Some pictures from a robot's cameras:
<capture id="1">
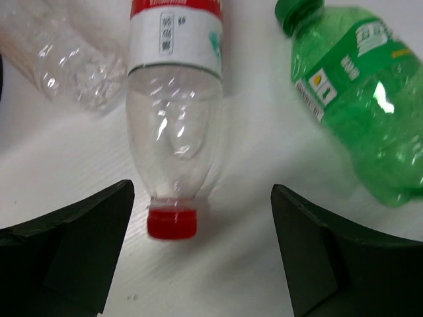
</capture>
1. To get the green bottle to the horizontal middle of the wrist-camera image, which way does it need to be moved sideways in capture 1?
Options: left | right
left
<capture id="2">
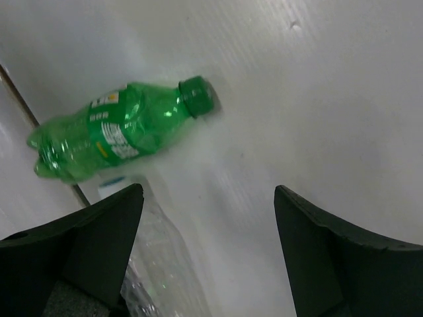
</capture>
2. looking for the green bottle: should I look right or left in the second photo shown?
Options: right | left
left
